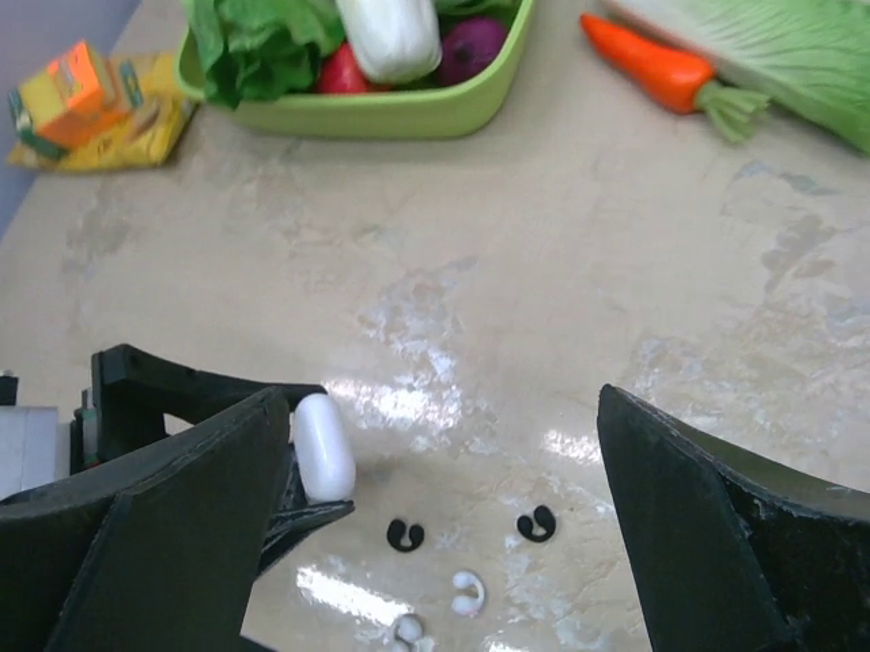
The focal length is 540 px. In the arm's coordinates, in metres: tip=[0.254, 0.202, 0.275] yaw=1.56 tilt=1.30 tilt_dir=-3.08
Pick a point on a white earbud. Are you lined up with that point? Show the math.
White earbud: at (466, 605)
Spot straight below the gripper: (537, 500)
Offset right in the image: about -0.052 m
Offset up in the image: about -0.069 m
Image right, in the arm's axes = (cos(yaw), sin(yaw)) = (cos(1.56), sin(1.56)) = (0.011, 1.000)
Image up, in the arm's axes = (-sin(yaw), cos(yaw)) = (-1.000, 0.011)
Move = offset right * image right + offset up * image up = -0.052 * (0.011, 1.000) + (-0.069) * (-1.000, 0.011) = (0.068, -0.053) m
Target = tip + move = (0.254, 0.202) + (0.068, -0.053) = (0.322, 0.149) m
Length of the move = sqrt(0.068^2 + (-0.053)^2) = 0.086 m
Lined up (within 0.02 m)? 0.086 >= 0.02, so no
